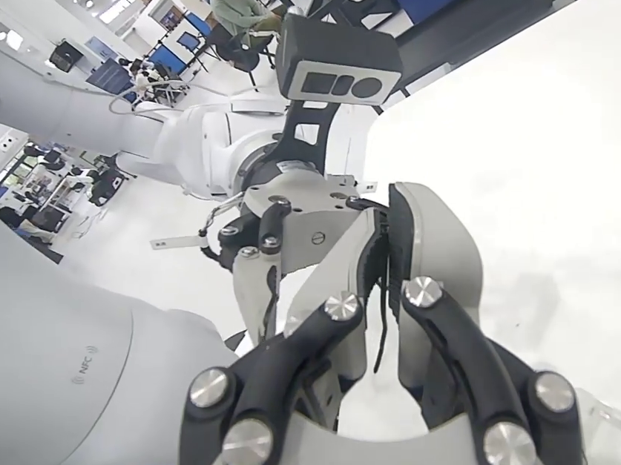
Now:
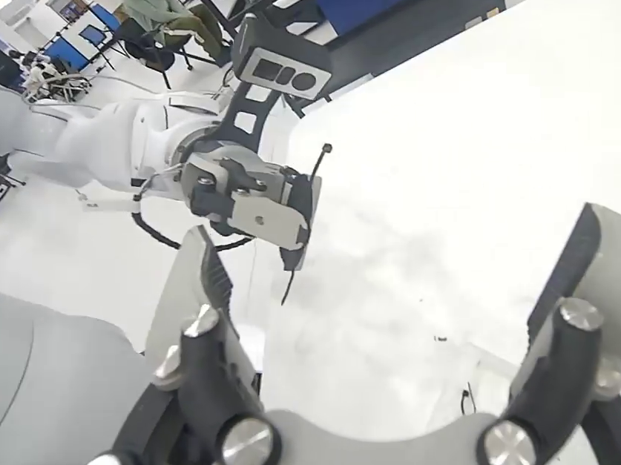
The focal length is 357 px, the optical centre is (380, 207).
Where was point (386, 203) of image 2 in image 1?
[467, 212]
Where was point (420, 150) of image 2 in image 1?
[507, 153]
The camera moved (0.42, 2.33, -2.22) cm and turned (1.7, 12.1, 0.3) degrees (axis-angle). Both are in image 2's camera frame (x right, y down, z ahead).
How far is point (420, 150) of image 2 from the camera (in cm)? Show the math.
In image 1: (507, 153)
Lens distortion: small
Without the rotation = (507, 153) rotated by (-1.7, -12.1, -0.3) degrees = (426, 166)
Disparity in y = 166 - 150 = 16 px
Pixels from centre = 166 - 207 = -41 px
Depth = (focal length * move down - pixels from centre * move ahead) / disparity = (357 * 2.33 - (-41) * (-2.22)) / 16 = (831.81 - 91.02) / 16 = 740.79 / 16 = 46.3 cm
